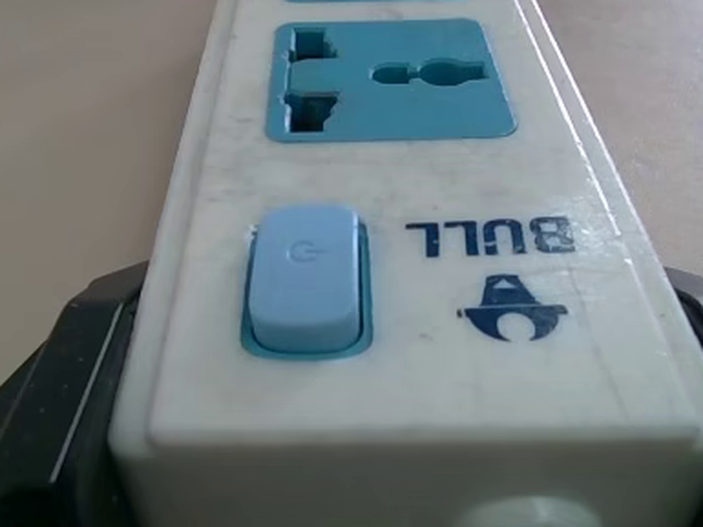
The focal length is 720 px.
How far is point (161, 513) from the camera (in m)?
0.070
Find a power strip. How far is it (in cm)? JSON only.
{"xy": [415, 361], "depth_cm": 6.8}
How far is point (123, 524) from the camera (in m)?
0.068
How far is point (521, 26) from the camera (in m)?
0.117
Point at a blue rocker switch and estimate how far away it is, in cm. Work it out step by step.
Pixel: (305, 256)
Edge pixels: (251, 279), (360, 279)
Apparent size = 360 - 251 = 109 px
Actual size ≈ 1.1 cm
Depth = focal length × actual size / apparent size = 720 × 1.1 / 109 = 7.3 cm
